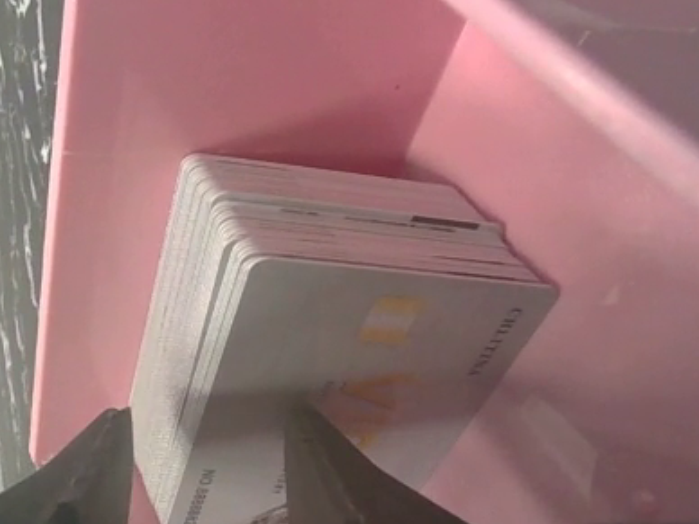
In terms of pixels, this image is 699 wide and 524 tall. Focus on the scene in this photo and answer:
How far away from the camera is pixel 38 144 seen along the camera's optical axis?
1.321ft

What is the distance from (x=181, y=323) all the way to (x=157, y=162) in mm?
30

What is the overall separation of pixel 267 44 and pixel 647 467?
3.55 inches

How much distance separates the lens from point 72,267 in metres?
0.14

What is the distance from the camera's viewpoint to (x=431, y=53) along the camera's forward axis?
0.488 ft

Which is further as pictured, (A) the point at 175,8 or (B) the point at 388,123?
(B) the point at 388,123

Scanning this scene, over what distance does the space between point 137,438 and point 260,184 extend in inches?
2.68

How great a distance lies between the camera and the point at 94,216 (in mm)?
131

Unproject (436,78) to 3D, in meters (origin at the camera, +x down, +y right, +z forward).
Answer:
(-0.034, 0.015, 0.152)

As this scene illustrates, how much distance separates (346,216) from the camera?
0.14 meters

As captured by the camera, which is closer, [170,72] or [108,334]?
[170,72]

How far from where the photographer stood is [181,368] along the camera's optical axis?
0.14 meters

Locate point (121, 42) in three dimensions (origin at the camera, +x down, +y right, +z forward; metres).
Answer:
(-0.033, -0.034, 0.115)

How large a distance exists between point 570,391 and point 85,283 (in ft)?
0.29

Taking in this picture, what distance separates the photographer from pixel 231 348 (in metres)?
0.13

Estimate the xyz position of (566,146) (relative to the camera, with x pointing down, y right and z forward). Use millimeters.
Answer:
(-18, 34, 133)

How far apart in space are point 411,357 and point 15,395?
0.51 meters

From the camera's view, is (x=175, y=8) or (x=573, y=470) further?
(x=573, y=470)

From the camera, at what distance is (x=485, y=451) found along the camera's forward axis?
157 mm

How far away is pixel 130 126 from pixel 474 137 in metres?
0.06

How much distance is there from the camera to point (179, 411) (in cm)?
14.5
